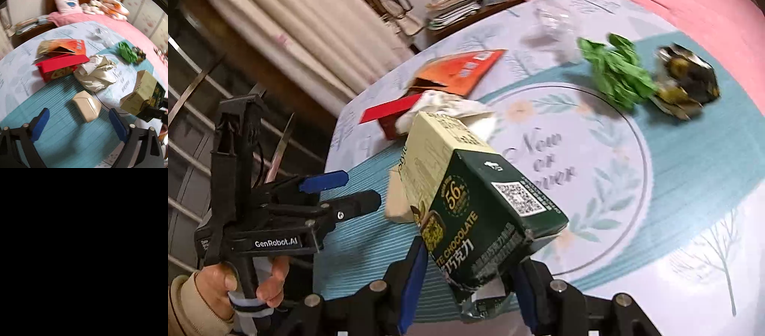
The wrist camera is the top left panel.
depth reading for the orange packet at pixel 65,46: 18.5 cm
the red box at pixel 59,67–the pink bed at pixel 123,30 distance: 114.7 cm
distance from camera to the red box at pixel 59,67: 12.4 cm
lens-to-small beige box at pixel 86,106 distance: 14.1 cm
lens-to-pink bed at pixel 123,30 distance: 80.0 cm
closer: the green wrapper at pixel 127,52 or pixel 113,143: pixel 113,143
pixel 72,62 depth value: 13.7 cm
